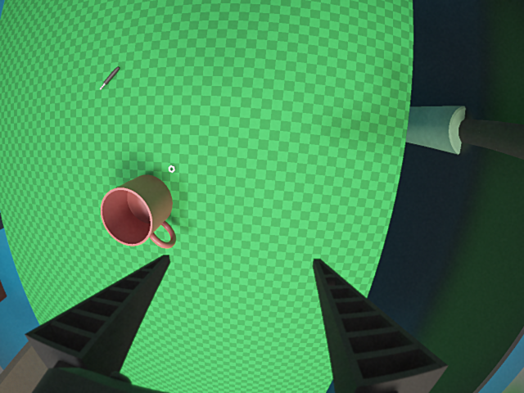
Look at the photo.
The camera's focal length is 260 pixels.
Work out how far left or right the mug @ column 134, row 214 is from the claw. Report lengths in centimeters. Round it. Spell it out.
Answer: left: twenty-two centimetres
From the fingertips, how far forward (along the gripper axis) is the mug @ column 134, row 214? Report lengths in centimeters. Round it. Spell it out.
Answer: twenty-eight centimetres
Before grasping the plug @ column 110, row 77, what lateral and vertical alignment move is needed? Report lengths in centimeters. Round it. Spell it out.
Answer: left: twenty-five centimetres, up: fifteen centimetres
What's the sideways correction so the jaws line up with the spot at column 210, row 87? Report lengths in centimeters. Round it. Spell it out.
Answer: left: seven centimetres
